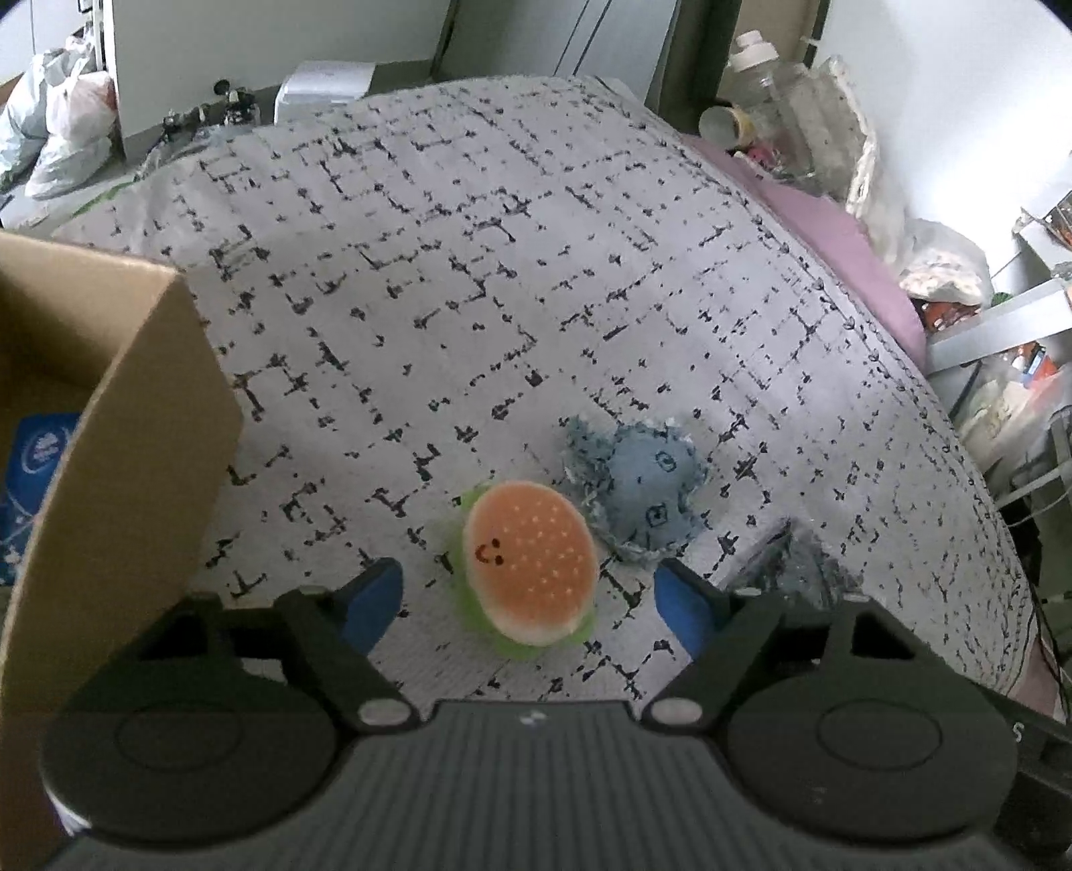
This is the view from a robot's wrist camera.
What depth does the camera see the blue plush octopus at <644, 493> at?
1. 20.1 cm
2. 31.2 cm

1

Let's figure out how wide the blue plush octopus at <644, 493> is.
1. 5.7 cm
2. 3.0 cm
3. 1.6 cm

1

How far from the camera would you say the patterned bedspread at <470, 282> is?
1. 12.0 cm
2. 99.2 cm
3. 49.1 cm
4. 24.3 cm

4

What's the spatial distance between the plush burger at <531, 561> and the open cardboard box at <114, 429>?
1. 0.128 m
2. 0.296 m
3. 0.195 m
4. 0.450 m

1

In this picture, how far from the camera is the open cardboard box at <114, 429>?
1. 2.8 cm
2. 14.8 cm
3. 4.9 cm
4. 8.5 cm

4

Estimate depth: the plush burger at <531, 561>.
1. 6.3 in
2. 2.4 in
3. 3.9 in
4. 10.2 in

1

